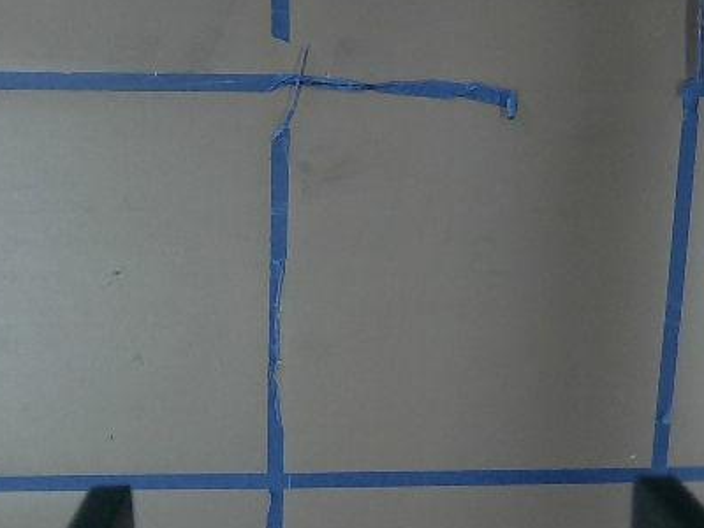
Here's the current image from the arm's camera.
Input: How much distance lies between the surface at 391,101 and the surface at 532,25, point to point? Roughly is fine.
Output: 4 inches.
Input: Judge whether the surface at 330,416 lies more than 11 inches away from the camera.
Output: Yes.
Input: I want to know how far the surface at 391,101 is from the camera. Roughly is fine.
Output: 18 inches.
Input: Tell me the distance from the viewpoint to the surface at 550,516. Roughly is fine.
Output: 21 inches.
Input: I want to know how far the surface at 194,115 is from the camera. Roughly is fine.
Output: 18 inches.
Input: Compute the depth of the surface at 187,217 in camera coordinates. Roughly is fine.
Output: 18 inches.
